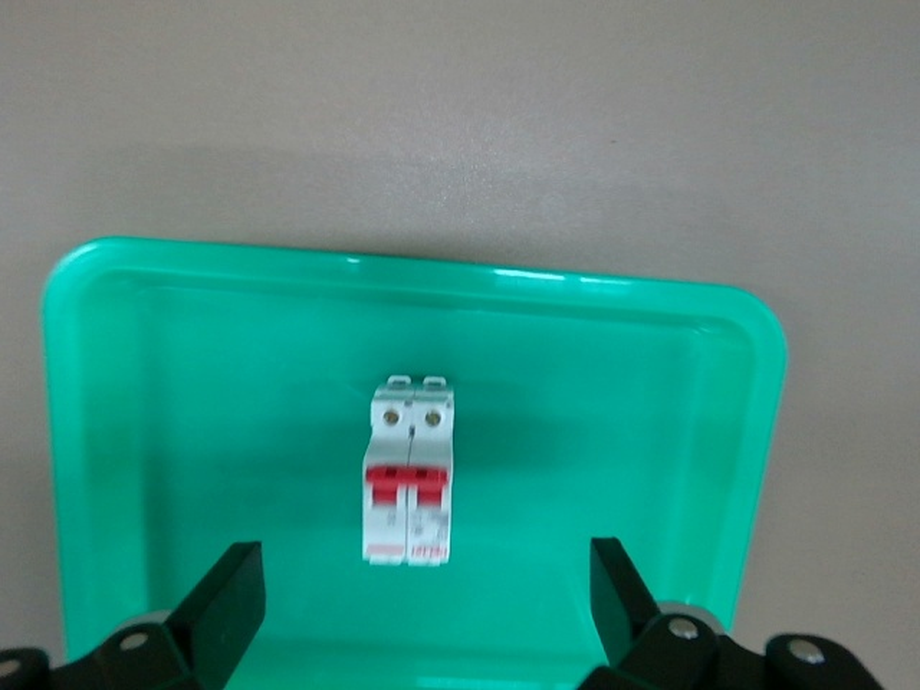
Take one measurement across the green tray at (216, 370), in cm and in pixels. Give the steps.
Physical span ≈ 32.5 cm
Edge pixels: (53, 452), (755, 506)
Span in the image = √((755 − 53)² + (506 − 452)²) = 704 px
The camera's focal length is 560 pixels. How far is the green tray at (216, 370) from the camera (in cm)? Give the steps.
Depth = focal length × physical span ÷ span in the image = 560 × 32.5 ÷ 704 = 25.9 cm
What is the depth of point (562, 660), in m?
0.309
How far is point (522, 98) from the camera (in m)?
0.248
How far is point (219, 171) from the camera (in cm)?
25.1
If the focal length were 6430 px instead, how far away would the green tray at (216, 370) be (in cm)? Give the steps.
Depth = focal length × physical span ÷ span in the image = 6430 × 32.5 ÷ 704 = 296.8 cm
